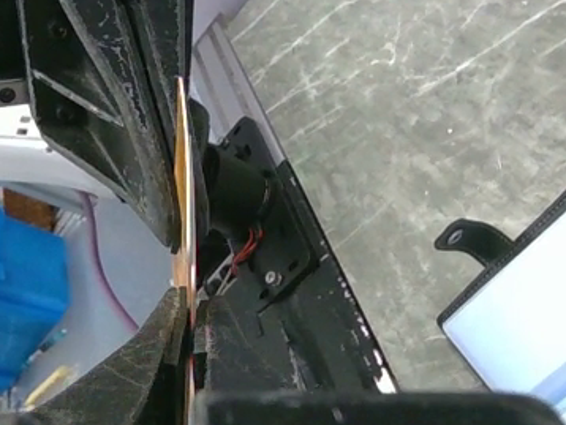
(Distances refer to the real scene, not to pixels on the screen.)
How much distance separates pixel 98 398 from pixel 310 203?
42.8 cm

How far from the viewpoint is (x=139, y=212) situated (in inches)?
7.17

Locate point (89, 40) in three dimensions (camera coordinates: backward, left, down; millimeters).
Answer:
(-169, 54, -48)

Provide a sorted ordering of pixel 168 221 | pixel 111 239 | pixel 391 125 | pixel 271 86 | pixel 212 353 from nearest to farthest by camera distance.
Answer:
pixel 212 353 → pixel 168 221 → pixel 391 125 → pixel 271 86 → pixel 111 239

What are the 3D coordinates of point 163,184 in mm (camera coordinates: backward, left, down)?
(-168, 33, -8)

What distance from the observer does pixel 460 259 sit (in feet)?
1.26

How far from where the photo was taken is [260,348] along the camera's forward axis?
47.8 centimetres

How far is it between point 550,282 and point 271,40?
40.6 centimetres

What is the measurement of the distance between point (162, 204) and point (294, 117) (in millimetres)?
402

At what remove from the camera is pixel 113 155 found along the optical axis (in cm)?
19.7

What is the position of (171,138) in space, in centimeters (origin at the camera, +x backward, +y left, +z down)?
(-17.1, 3.1, -2.1)

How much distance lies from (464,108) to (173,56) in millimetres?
292

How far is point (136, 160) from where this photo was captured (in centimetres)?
17.6

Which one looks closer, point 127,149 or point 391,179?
point 127,149

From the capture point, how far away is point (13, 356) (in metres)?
0.77

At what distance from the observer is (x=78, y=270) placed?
787mm

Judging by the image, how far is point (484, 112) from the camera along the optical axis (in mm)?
412

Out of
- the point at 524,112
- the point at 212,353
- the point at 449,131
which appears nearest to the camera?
the point at 212,353

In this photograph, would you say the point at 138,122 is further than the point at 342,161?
No

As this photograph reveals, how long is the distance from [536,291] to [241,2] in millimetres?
517

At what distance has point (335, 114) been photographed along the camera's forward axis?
519 mm

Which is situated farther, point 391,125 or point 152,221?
point 391,125

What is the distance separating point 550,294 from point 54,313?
61.6 cm
